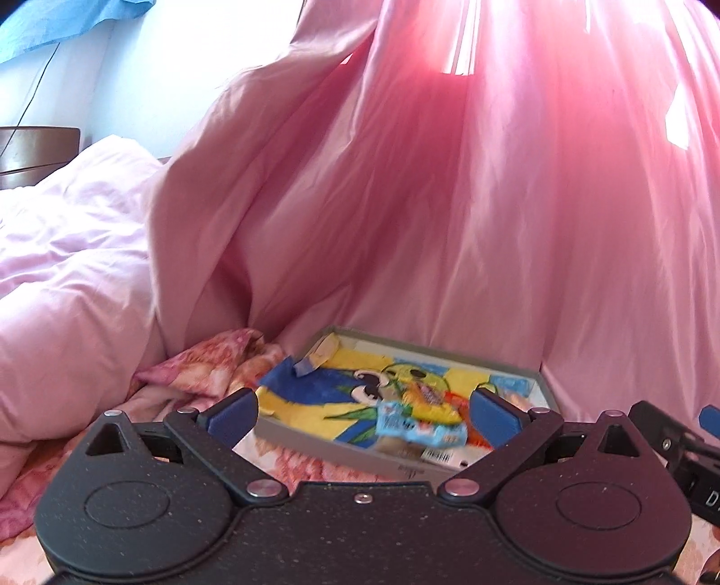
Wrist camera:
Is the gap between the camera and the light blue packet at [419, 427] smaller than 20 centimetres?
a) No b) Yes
a) No
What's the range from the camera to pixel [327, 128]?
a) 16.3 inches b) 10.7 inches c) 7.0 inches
a) 16.3 inches
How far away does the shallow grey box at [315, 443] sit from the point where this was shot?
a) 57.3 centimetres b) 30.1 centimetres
b) 30.1 centimetres
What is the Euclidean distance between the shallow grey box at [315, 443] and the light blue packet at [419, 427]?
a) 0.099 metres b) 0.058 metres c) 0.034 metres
a) 0.099 metres
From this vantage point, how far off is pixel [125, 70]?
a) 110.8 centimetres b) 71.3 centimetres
b) 71.3 centimetres
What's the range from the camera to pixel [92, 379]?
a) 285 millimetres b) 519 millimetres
a) 285 millimetres
